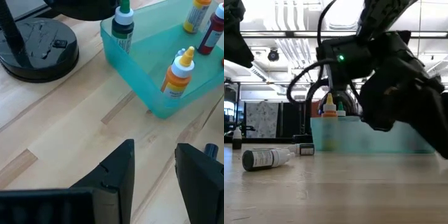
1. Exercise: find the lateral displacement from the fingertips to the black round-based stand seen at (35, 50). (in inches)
6.9 inches left
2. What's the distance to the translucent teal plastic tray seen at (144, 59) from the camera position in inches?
15.1 inches
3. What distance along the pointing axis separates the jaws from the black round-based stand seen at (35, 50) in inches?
9.3 inches
